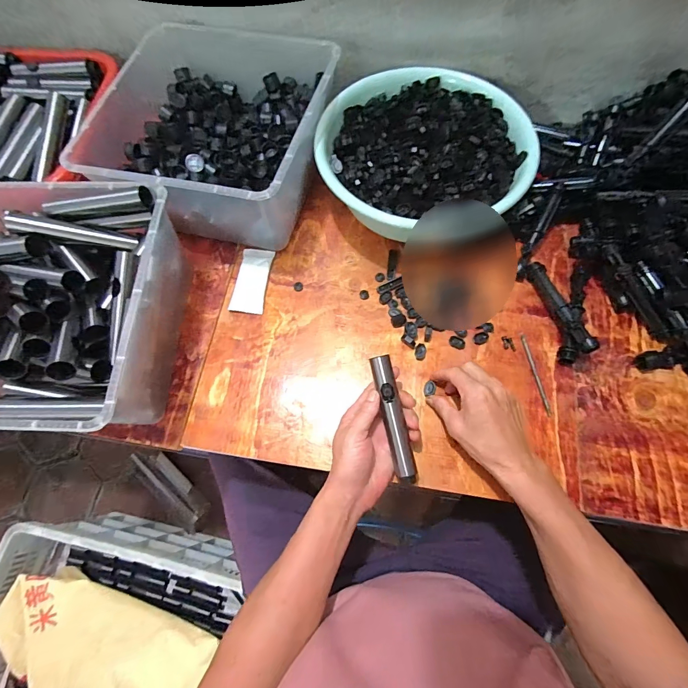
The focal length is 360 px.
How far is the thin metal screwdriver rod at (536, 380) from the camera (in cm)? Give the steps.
Edges: (521, 335), (550, 416)
Actual span ≈ 11.3 cm
Span in the image = sqrt((550 - 521)^2 + (416 - 335)^2) = 86 px
Depth = focal length * actual span / span in the image = 360 * 11.3 / 86 = 47.3 cm
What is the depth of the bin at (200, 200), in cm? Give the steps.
Edges: (66, 146), (302, 205)
Actual span ≈ 37.4 cm
Span in the image = sqrt((302 - 66)^2 + (205 - 146)^2) = 243 px
Depth = focal length * actual span / span in the image = 360 * 37.4 / 243 = 55.4 cm
